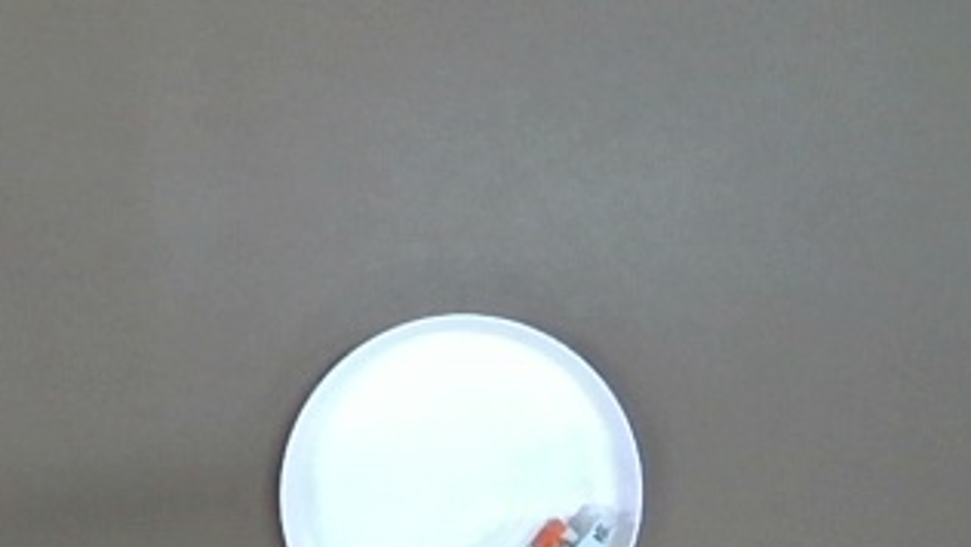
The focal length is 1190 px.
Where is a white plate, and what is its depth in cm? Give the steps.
Position in the image: (425, 459)
Edge pixels: (278, 494), (643, 494)
Apparent size = 643 - 278 = 365 px
Real size: about 18.7 cm
Depth = focal length * real size / apparent size = 1190 * 18.7 / 365 = 61.0 cm
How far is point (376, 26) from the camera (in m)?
0.598
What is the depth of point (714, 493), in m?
0.624
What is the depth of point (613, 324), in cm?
61.4
